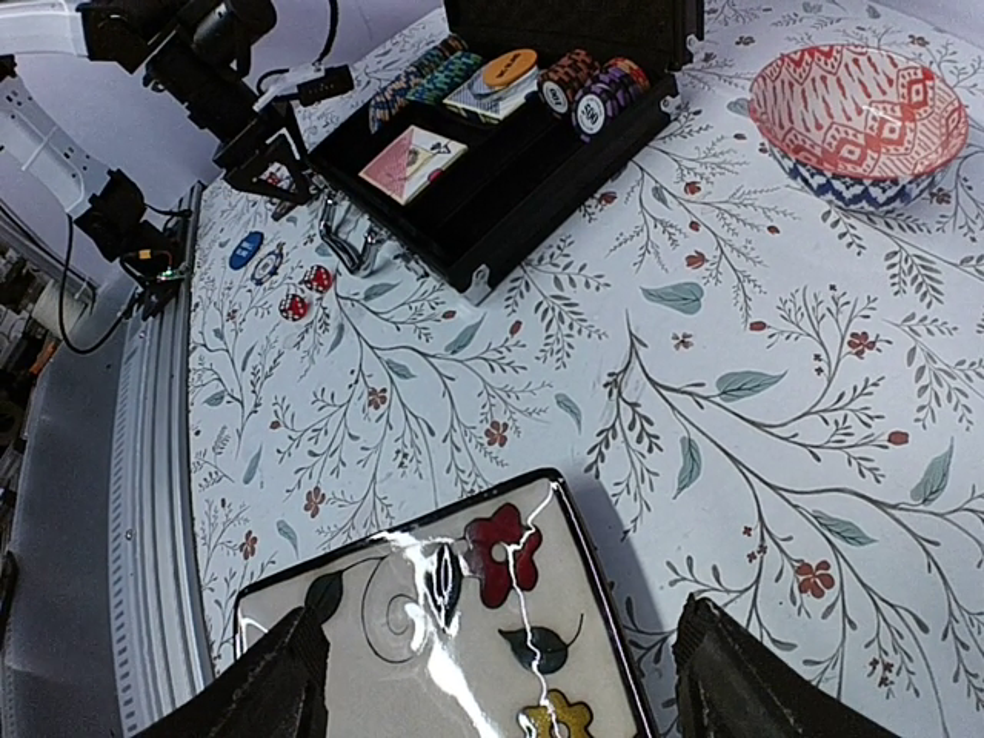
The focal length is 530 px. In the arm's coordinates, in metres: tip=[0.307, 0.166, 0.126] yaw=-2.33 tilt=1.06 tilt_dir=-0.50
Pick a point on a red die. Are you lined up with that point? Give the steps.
Red die: pixel (292, 306)
Spot straight below the gripper: (617, 640)
Offset right in the image ≈ -0.235 m
Offset up in the image ≈ 0.252 m
Image right, in the arm's axes = (cos(yaw), sin(yaw)) = (cos(-2.33), sin(-2.33)) = (-0.688, -0.725)
Image up, in the arm's axes = (-sin(yaw), cos(yaw)) = (0.725, -0.688)
Move = offset right · image right + offset up · image up = -0.235 · (-0.688, -0.725) + 0.252 · (0.725, -0.688) = (0.344, -0.003) m
Goal = tip + move = (0.307, 0.166) + (0.344, -0.003) = (0.651, 0.163) m
Distance to move = √(0.344² + (-0.003)²) = 0.344 m
Lined up (within 0.02 m)? 0.344 ≥ 0.02, so no
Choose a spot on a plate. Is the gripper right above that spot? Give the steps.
Plate: pixel (469, 618)
Spot straight below the gripper: (617, 640)
Offset right in the image ≈ -0.066 m
Offset up in the image ≈ 0.014 m
Image right, in the arm's axes = (cos(yaw), sin(yaw)) = (cos(-2.33), sin(-2.33)) = (-0.688, -0.725)
Image up, in the arm's axes = (-sin(yaw), cos(yaw)) = (0.725, -0.688)
Move = offset right · image right + offset up · image up = -0.066 · (-0.688, -0.725) + 0.014 · (0.725, -0.688) = (0.056, 0.038) m
Goal = tip + move = (0.307, 0.166) + (0.056, 0.038) = (0.363, 0.204) m
Distance to move = √(0.056² + 0.038²) = 0.068 m
Lined up (within 0.02 m)? 0.068 ≥ 0.02, so no
